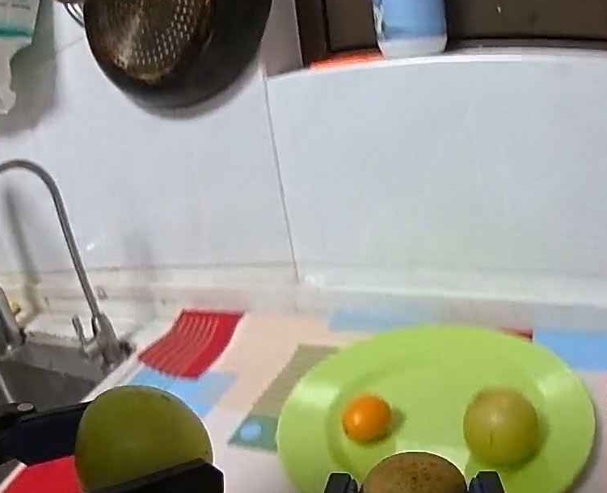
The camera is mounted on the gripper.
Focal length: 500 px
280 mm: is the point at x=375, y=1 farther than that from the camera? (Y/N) Y
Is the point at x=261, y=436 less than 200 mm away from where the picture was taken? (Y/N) N
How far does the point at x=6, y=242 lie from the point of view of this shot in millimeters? 749 mm
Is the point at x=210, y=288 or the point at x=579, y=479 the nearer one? The point at x=579, y=479
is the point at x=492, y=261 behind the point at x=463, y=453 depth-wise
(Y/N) Y
